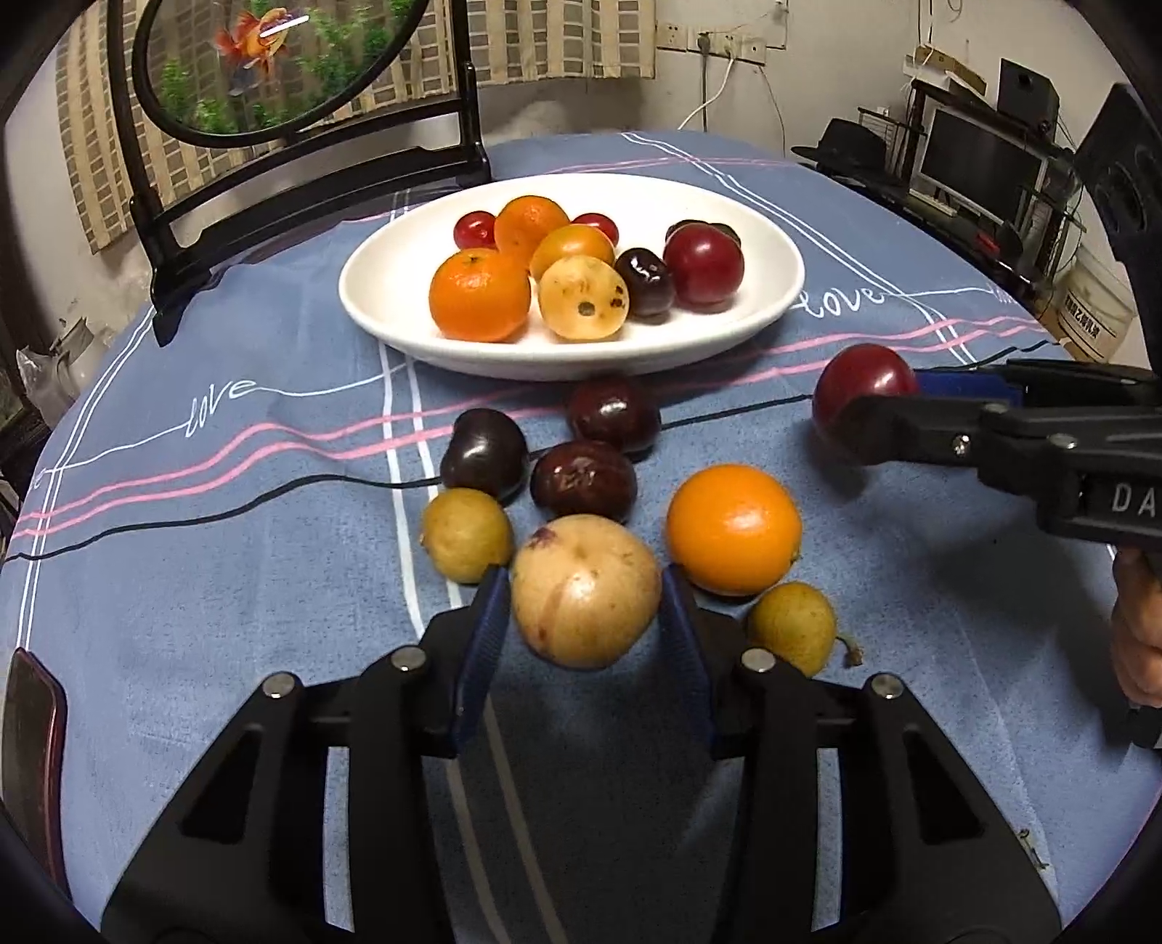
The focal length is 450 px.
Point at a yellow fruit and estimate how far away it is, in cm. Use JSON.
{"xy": [585, 590], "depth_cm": 10.1}
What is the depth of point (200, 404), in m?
0.186
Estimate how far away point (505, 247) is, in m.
0.225
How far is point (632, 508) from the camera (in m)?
0.136
